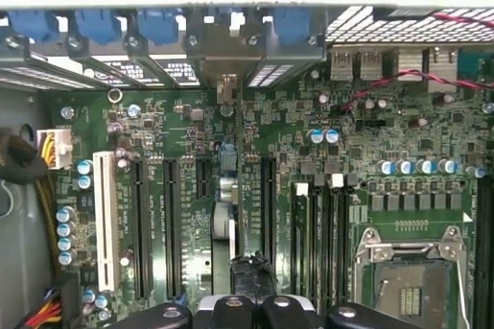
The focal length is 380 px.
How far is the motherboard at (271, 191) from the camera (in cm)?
24.8
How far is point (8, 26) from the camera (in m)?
0.12
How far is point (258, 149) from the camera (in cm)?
24.2
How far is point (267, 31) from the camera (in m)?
0.13
